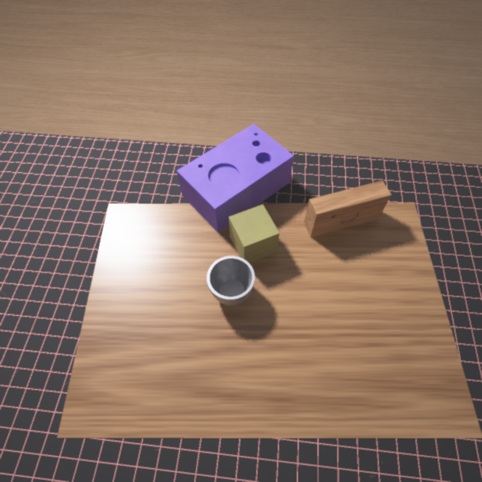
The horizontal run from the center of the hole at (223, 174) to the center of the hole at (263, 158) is 0.06 m.
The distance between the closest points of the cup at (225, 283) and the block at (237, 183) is 0.06 m.
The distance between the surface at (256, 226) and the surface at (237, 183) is 0.06 m.
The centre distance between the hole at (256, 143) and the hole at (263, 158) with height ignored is 0.03 m.
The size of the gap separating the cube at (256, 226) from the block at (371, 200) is 0.05 m.
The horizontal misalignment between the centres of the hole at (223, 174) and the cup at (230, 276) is 0.13 m.
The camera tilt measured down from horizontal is 59 degrees.
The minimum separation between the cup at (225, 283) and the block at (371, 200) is 0.10 m.
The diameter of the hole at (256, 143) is 0.01 m.
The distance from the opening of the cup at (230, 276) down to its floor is 0.04 m.
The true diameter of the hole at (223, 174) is 0.04 m.
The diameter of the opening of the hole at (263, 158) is 0.02 m.
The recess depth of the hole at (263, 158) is 0.01 m.
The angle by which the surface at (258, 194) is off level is 90 degrees.
